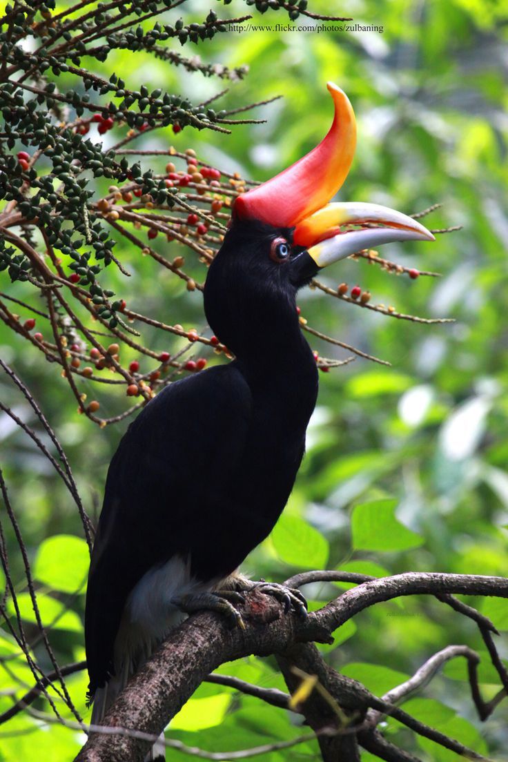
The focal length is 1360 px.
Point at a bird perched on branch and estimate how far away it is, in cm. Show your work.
Location: (227, 422)
Edges: (94, 718), (350, 106)
Size in pixels = √((350 − 94)² + (718 − 106)²) = 663 px
True size ≈ 84.0 cm
Depth = focal length × true size ÷ size in pixels = 1360 × 84.0 ÷ 663 = 172.3 cm
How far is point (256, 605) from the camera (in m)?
1.63
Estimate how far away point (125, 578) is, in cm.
170.9
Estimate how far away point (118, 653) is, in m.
1.76
